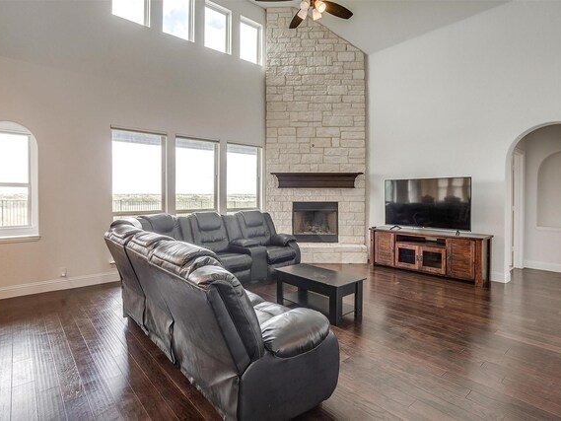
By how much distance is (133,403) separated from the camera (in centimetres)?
205

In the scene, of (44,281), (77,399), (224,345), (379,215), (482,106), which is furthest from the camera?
(379,215)

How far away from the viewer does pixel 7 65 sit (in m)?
3.99

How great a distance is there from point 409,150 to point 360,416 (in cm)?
515

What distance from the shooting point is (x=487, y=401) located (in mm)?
2115

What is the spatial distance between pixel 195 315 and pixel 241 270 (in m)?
2.81

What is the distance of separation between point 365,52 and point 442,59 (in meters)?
1.63

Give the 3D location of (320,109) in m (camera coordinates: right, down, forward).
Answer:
(0.83, -2.08, 6.68)

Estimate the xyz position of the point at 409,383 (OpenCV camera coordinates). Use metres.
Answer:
(0.92, 1.23, 2.31)

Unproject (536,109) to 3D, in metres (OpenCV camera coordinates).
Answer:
(3.63, -1.42, 4.63)

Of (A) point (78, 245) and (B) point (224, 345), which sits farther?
(A) point (78, 245)

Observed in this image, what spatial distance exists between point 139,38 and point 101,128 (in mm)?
1592

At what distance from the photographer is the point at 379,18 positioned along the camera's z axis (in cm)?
588

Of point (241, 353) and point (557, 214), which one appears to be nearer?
point (241, 353)

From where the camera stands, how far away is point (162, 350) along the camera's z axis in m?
2.71

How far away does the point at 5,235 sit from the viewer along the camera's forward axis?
420cm

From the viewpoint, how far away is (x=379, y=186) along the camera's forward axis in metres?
6.56

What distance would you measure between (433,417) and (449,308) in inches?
85.7

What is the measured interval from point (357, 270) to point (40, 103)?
17.7 ft

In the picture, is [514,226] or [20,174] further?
[514,226]

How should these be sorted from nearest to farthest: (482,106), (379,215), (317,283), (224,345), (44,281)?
(224,345) < (317,283) < (44,281) < (482,106) < (379,215)

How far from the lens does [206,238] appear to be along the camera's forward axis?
5.01 meters

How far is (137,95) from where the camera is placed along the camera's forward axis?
506 cm
